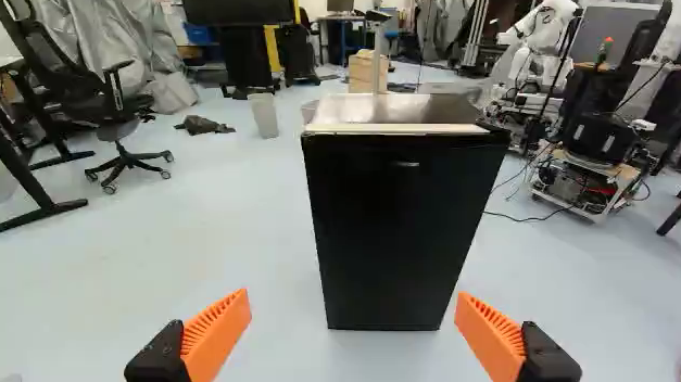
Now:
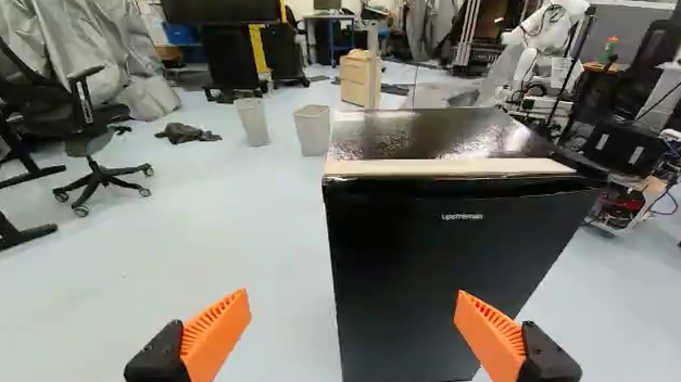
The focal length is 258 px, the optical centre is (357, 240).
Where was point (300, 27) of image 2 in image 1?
[313, 28]
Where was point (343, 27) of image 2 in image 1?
[355, 28]
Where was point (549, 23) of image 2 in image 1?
[541, 24]
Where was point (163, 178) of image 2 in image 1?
[182, 164]
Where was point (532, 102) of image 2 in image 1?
[525, 99]
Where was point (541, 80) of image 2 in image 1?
[536, 78]
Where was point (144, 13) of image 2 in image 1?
[167, 13]
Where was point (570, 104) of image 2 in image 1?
[560, 101]
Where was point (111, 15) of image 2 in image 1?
[137, 15]
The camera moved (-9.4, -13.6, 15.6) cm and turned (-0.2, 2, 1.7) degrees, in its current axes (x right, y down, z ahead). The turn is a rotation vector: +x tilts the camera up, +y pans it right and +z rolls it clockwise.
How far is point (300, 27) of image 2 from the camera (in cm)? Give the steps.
Match in image 1: (313, 28)
Lens distortion: small
Corrected for the turn = (313, 28) rotated by (0.2, -2, -1.7) degrees = (297, 27)
Parallax in x = 297 - 300 = -3 px, too small to triangulate
Estimated depth ~ 623.0 cm
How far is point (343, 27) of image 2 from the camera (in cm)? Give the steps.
Match in image 1: (355, 28)
Lens distortion: small
Corrected for the turn = (355, 28) rotated by (0.2, -2, -1.7) degrees = (340, 26)
Parallax in x = 340 - 343 = -3 px, too small to triangulate
Estimated depth ~ 597.6 cm
